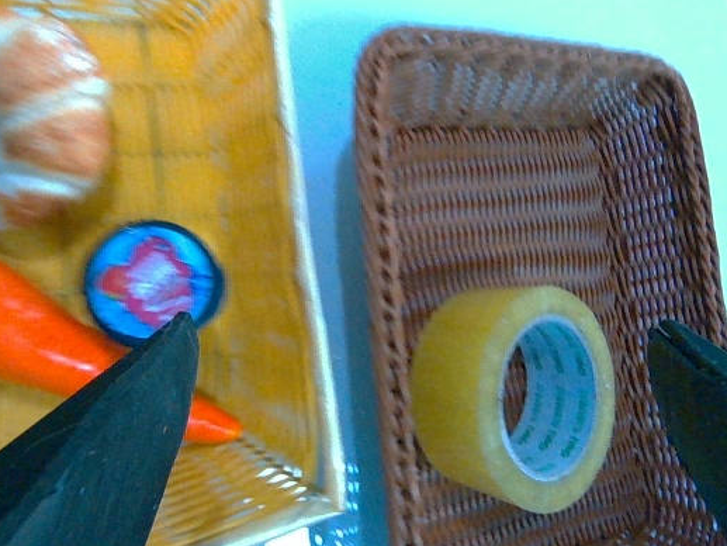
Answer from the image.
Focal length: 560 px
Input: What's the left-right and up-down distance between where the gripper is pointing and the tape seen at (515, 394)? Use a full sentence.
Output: To line the gripper up with the tape seen at (515, 394), it should move 8.3 centimeters to the right and 19.7 centimeters down.
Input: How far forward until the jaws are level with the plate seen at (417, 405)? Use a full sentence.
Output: The camera can't see the plate from here.
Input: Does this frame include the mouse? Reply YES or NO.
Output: NO
